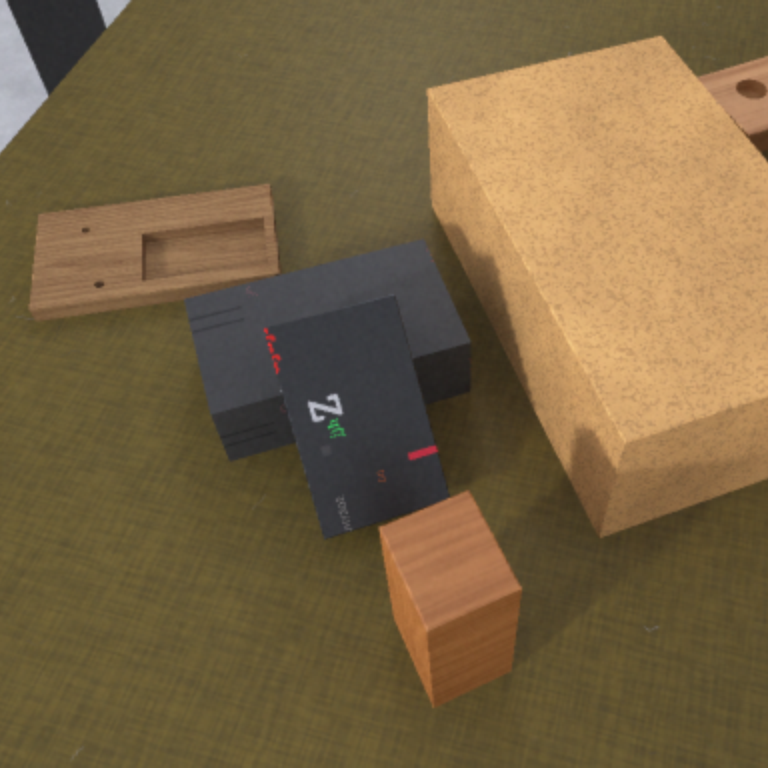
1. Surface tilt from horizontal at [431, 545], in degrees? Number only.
0
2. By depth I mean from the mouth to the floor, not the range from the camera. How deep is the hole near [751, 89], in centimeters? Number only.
0.9
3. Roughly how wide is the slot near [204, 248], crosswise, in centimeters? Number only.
3.7
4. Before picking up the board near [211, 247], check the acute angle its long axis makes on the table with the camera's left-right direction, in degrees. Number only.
8
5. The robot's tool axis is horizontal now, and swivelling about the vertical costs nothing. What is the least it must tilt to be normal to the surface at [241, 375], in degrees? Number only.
90
